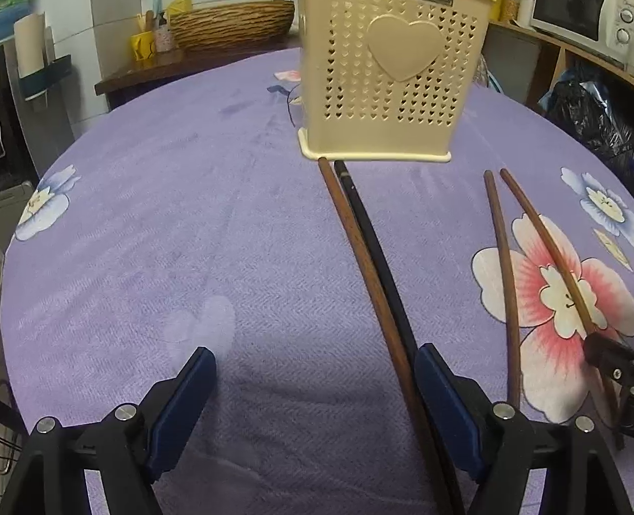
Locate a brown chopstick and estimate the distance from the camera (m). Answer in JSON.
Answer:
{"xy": [365, 271], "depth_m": 0.157}

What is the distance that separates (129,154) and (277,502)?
0.972 ft

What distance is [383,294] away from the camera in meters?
0.15

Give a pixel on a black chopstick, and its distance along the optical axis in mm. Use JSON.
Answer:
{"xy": [368, 225], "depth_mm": 180}

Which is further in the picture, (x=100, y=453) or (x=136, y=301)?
(x=136, y=301)

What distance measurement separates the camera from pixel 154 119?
0.998ft

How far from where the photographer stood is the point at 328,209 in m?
0.19

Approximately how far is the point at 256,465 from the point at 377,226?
0.474 feet

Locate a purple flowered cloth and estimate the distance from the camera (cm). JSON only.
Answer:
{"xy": [162, 230], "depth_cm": 17.5}

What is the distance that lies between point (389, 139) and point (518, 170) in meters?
0.15

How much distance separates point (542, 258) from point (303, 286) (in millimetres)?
165

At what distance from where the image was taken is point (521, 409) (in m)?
0.11

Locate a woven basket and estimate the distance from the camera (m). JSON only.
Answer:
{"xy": [228, 23], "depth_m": 0.614}

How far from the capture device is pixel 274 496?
0.281 feet

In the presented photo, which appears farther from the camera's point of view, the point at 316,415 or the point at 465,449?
the point at 316,415

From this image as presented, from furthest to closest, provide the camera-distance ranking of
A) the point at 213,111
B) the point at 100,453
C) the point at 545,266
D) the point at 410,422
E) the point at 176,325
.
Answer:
the point at 213,111
the point at 545,266
the point at 176,325
the point at 410,422
the point at 100,453

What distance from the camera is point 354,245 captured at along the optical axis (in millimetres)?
169

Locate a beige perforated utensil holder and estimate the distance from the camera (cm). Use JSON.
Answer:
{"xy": [391, 58], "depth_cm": 17.8}

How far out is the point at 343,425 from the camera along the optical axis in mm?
107

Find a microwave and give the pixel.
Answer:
(572,7)

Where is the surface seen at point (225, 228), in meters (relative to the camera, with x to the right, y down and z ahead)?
(-0.054, -0.018, 0.179)

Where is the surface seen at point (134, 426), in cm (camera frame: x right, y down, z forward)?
(-4.7, 4.3, 6.1)

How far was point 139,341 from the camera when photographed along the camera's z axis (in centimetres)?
12.5
